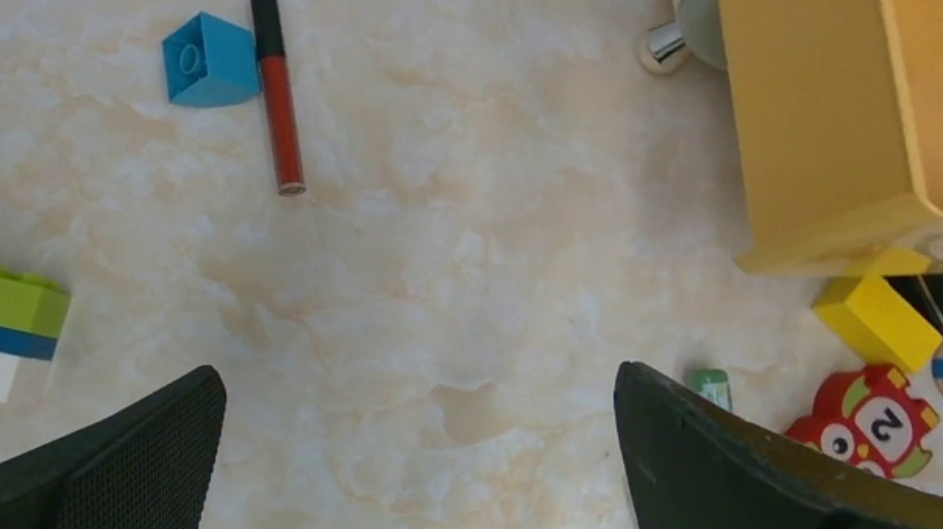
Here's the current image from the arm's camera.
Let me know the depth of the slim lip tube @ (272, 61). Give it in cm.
That's 32.0cm.

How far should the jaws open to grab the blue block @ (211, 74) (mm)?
Somewhere near 42mm.

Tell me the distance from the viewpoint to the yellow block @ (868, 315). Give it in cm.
32.6cm from the camera.

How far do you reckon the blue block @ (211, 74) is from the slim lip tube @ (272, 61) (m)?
It's about 0.034m.

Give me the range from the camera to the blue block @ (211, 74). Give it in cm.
I'd say 29.7cm.

